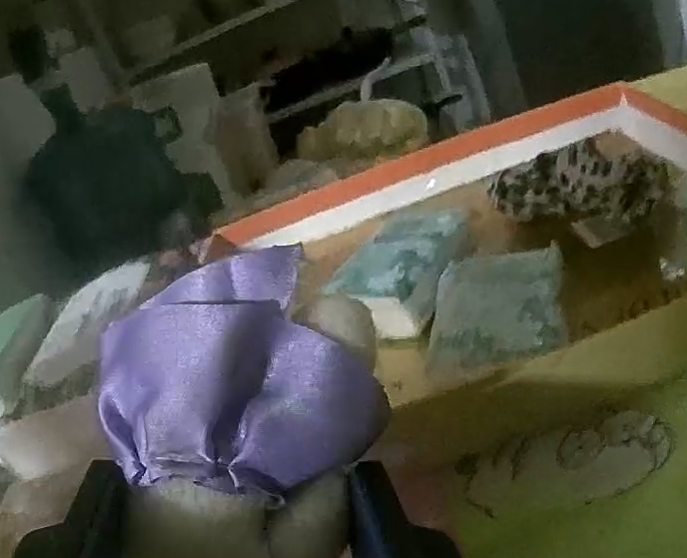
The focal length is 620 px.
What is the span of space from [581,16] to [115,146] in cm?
153.9

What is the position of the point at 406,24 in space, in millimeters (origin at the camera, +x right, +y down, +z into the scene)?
(235, -851, 1942)

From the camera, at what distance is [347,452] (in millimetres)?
111

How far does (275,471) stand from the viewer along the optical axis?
103mm

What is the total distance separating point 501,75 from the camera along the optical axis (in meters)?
1.936

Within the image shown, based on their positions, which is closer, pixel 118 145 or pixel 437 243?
pixel 437 243

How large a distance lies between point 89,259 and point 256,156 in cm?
56.1

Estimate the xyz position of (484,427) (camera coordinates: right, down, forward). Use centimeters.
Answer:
(4.8, 4.8, 19.8)

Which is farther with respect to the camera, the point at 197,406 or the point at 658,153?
the point at 658,153

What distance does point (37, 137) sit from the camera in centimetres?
112.9

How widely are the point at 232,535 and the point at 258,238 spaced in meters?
0.310

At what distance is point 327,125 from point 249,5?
0.812 metres

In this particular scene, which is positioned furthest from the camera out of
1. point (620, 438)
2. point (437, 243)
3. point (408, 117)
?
point (408, 117)

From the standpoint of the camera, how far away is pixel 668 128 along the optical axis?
32.5 cm

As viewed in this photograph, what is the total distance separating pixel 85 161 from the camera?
96.5 cm

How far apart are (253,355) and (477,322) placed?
0.133 m

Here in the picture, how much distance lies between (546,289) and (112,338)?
16.2cm

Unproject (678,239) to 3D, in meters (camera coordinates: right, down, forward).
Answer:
(0.136, -0.017, 0.221)

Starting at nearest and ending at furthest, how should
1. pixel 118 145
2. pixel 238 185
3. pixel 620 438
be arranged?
pixel 620 438 < pixel 118 145 < pixel 238 185

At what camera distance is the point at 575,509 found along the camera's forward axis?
0.558 feet

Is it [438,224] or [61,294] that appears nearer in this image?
[438,224]

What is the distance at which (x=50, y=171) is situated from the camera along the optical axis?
3.174 feet

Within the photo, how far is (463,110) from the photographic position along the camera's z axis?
6.987ft
